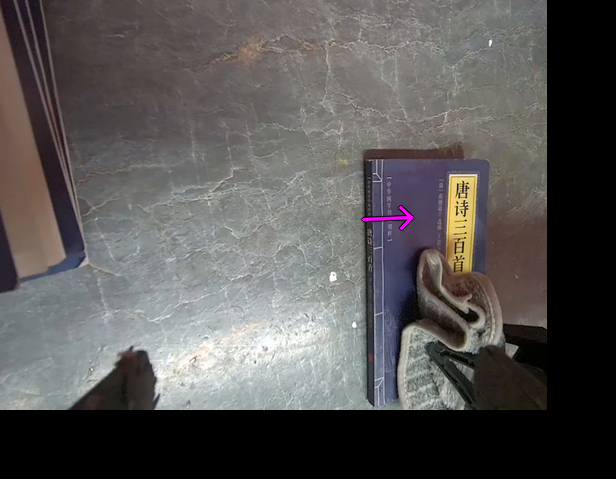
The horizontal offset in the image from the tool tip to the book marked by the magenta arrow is 8.2 cm to the right.
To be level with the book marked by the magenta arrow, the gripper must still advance 17.0 cm.
